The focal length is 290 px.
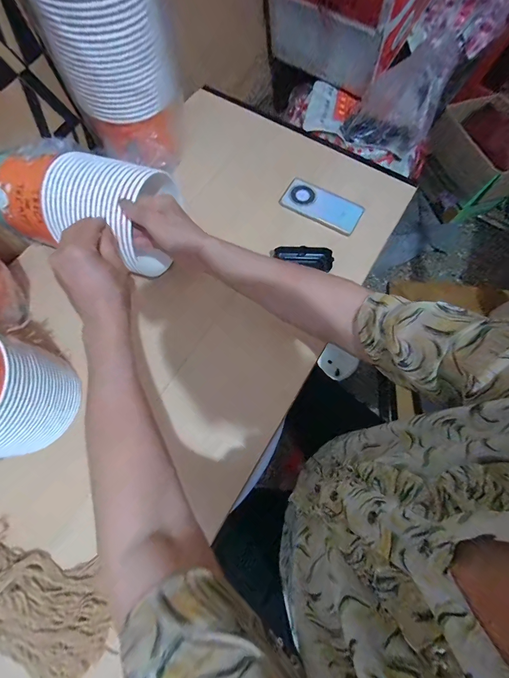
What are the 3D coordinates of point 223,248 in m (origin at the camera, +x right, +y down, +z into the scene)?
(-0.039, -0.117, 0.376)

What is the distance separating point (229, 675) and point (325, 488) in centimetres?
24.2

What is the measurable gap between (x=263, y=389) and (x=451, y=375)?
0.338 meters

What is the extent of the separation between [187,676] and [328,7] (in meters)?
1.274

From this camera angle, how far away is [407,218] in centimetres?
147.4

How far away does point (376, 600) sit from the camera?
0.666ft

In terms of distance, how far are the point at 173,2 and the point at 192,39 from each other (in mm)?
83

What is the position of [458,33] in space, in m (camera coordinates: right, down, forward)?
(0.688, -1.028, 0.979)

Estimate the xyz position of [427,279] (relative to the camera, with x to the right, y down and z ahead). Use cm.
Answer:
(85.2, -29.2, 143.6)

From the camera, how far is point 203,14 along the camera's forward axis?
76.9cm

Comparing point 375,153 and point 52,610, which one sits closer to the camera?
point 52,610

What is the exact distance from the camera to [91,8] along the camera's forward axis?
425 mm

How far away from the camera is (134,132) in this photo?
1.772 feet

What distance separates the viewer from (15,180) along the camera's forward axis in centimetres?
44.2

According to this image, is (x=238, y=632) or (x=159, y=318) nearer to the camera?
(x=238, y=632)

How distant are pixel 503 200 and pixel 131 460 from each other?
6.061 feet

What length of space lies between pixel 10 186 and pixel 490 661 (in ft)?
2.312

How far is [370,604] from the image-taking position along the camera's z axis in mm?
202

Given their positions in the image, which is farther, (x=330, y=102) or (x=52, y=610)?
(x=330, y=102)

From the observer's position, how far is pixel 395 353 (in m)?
0.305

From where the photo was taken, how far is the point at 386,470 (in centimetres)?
29.7

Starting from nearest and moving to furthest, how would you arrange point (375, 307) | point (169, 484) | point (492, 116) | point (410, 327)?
point (169, 484) < point (410, 327) < point (375, 307) < point (492, 116)

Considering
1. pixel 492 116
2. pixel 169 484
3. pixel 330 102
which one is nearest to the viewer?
pixel 169 484
